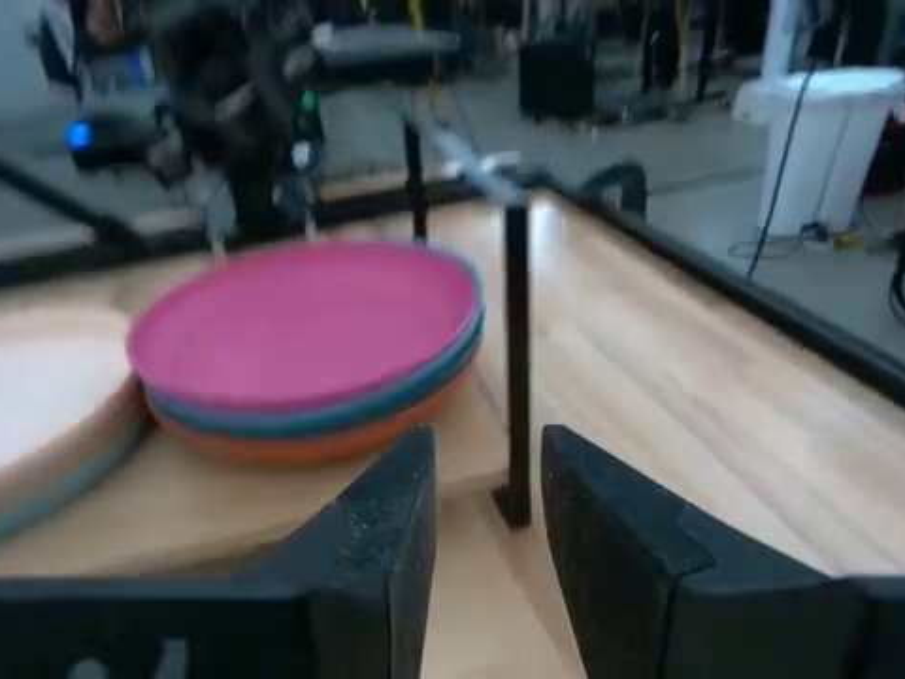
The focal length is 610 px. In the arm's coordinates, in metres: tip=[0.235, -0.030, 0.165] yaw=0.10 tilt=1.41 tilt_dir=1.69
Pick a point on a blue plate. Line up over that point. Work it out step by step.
Blue plate: at (317, 423)
Going straight down, the gripper lands: below the picture
Offset right in the picture ~ -0.075 m
Offset up in the picture ~ 0.136 m
Picture right, in the arm's axes = (cos(yaw), sin(yaw)) = (cos(0.10), sin(0.10)) = (0.995, 0.100)
Picture up, in the arm's axes = (-sin(yaw), cos(yaw)) = (-0.100, 0.995)
Move = offset right * picture right + offset up * picture up = -0.075 * (0.995, 0.100) + 0.136 * (-0.100, 0.995) = (-0.088, 0.128) m
Goal = tip + move = (0.235, -0.030) + (-0.088, 0.128) = (0.147, 0.098) m
Distance to move = sqrt((-0.088)**2 + 0.128**2) = 0.155 m
Lined up already (within 0.02 m)? 0.155 >= 0.02, so no
